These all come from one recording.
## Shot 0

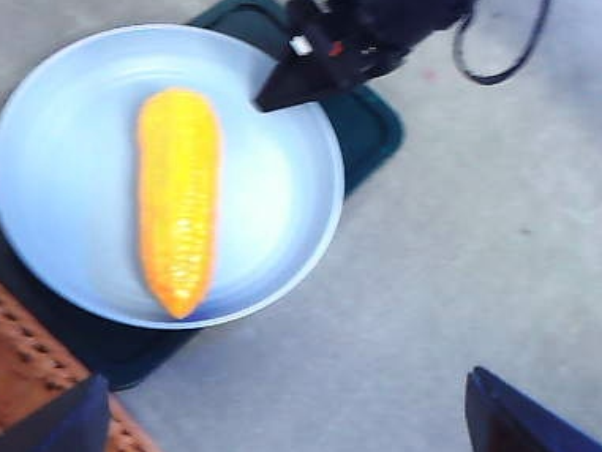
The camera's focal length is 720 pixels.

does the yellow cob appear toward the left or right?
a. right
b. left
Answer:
b.
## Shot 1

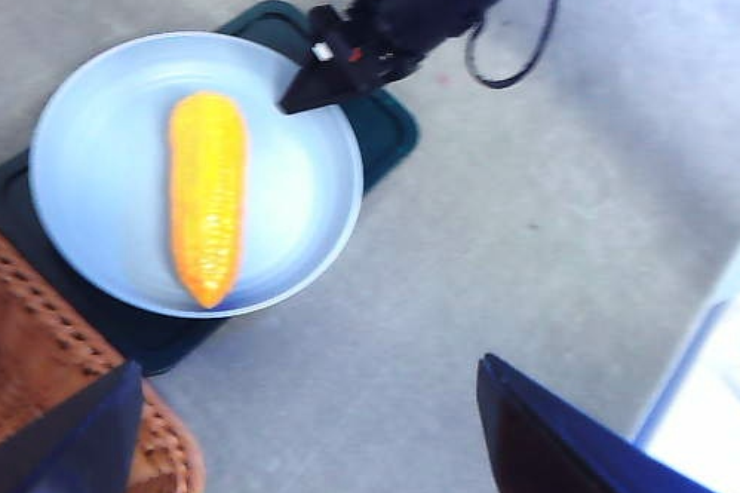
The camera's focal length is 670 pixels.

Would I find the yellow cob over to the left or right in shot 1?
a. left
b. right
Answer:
a.
